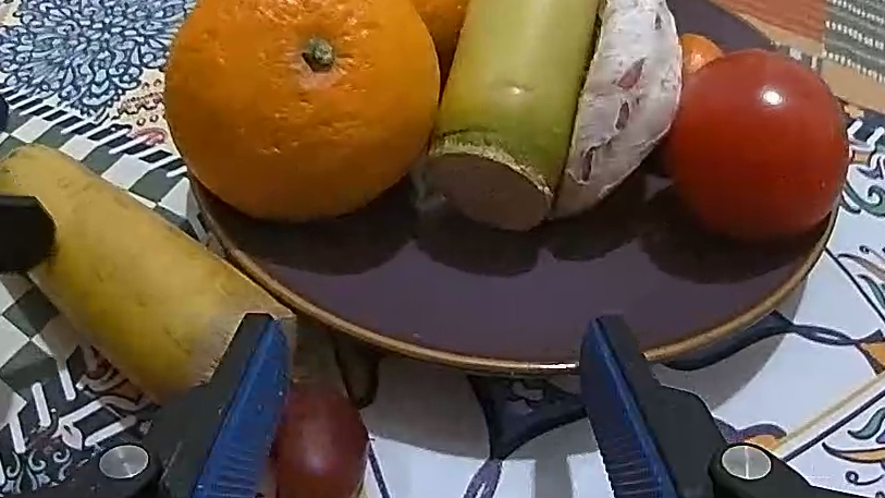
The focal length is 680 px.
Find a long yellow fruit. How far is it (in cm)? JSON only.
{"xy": [505, 118], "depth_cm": 15.6}
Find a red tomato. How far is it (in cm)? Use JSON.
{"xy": [760, 132], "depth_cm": 14.4}
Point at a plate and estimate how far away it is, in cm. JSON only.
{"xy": [403, 275], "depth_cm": 16.5}
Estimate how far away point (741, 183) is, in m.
0.148
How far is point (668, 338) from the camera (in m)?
0.132
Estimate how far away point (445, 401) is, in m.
0.151
